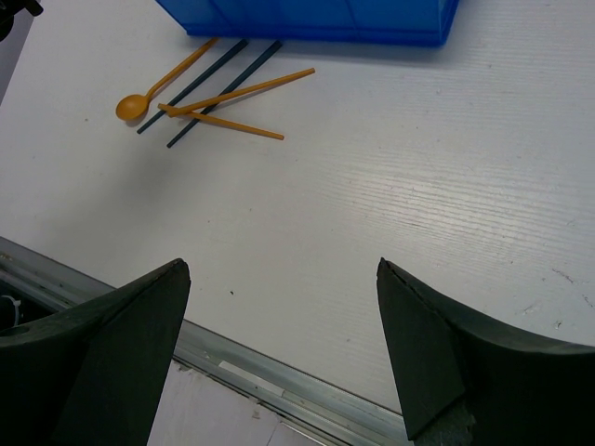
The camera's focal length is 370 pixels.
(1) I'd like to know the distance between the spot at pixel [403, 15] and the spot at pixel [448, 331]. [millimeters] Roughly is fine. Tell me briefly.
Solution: 329 mm
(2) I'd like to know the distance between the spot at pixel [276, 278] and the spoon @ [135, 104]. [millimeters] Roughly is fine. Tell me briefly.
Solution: 321 mm
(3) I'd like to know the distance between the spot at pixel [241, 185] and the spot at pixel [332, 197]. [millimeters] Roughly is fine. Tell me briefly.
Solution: 109 mm
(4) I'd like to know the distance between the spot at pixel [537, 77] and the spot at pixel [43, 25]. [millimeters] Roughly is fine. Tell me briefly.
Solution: 780 mm
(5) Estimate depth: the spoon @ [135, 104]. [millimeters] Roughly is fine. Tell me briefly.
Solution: It's about 490 mm away.
